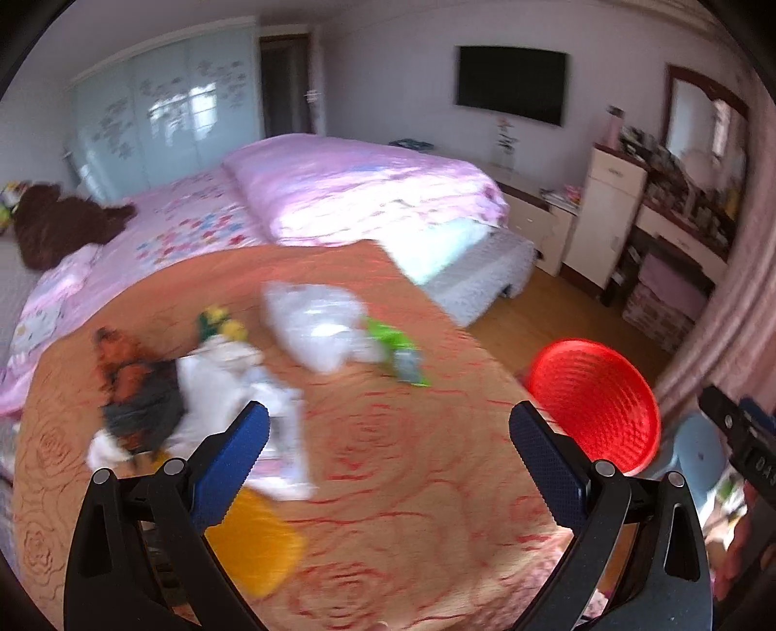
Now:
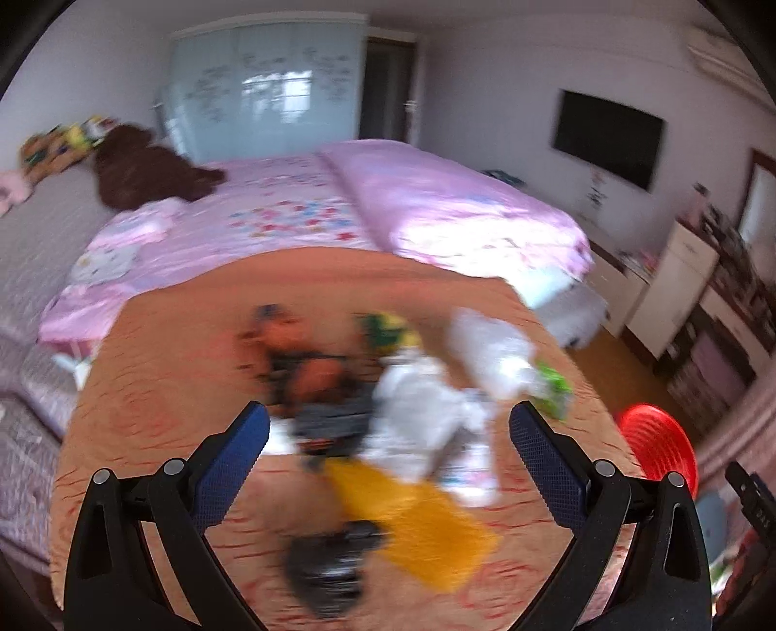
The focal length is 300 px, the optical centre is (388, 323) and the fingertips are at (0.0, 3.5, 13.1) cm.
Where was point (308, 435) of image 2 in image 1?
[116, 435]
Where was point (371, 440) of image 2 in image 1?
[177, 435]
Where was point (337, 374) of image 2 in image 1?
[137, 377]
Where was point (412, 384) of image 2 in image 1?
[197, 373]
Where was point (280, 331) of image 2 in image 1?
[110, 349]
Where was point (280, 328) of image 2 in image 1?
[110, 346]
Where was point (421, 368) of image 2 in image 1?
[219, 355]
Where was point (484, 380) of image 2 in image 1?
[299, 354]
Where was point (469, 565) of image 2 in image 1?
[277, 568]
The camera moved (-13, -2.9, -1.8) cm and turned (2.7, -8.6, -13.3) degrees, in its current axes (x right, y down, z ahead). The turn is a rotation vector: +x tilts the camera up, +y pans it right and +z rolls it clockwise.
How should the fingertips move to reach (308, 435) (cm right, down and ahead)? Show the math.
In image 1: (116, 435)
Lens distortion: too large to triangulate
Depth by eye ≈ 16.7 cm
Right of the camera ≈ -4.8 cm
Down from the camera ≈ 6.7 cm
Offset = (right, down, depth) - fingertips = (-4.8, 6.7, 16.7) - (0.0, 3.5, 13.1) = (-4.8, 3.2, 3.6) cm
Between the fingers? no
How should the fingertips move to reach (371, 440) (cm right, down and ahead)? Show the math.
In image 1: (177, 435)
Lens distortion: too large to triangulate
Depth by eye ≈ 21.1 cm
Right of the camera ≈ -1.2 cm
Down from the camera ≈ 8.7 cm
Offset = (right, down, depth) - fingertips = (-1.2, 8.7, 21.1) - (0.0, 3.5, 13.1) = (-1.2, 5.2, 8.0) cm
Between the fingers? no
